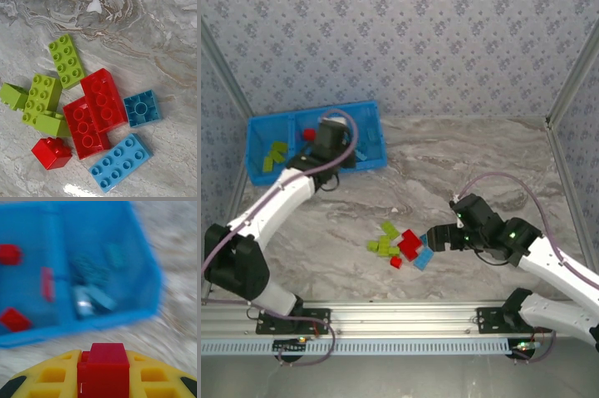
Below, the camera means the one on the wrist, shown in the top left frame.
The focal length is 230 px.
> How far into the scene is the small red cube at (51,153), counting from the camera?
24.7 cm
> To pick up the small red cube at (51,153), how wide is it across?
4.2 cm
